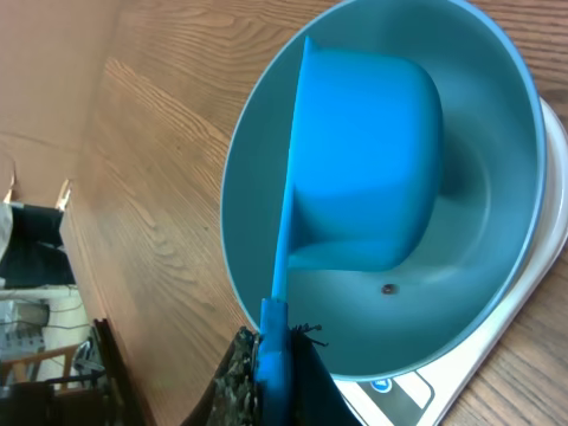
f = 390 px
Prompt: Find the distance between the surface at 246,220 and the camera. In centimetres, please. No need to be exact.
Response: 23

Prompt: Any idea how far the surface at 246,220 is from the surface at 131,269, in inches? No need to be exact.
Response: 16

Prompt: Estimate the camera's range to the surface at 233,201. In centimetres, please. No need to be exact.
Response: 23

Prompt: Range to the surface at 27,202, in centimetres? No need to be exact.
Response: 85

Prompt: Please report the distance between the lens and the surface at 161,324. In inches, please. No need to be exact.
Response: 19

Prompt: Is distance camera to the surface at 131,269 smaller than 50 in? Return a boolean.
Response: True

